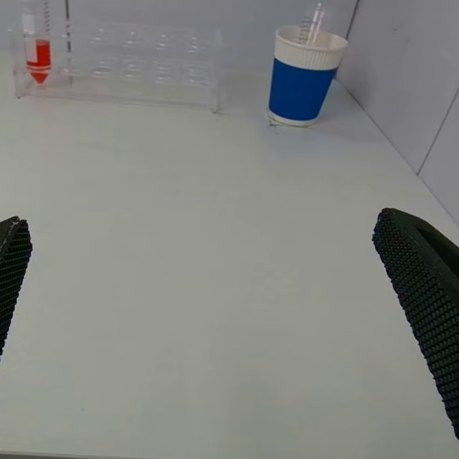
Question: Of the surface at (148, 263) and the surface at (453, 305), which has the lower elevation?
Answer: The surface at (148, 263).

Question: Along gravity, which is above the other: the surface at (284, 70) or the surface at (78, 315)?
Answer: The surface at (284, 70).

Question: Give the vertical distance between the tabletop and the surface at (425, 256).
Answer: Approx. 0.148 m.

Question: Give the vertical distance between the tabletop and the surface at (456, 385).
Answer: Approx. 0.137 m.

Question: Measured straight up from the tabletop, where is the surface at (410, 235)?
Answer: Approx. 0.148 m.

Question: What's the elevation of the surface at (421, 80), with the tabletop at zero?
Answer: Approx. 0.072 m.

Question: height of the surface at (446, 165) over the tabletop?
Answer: Approx. 0.029 m.

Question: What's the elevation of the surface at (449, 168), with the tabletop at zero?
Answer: Approx. 0.028 m.

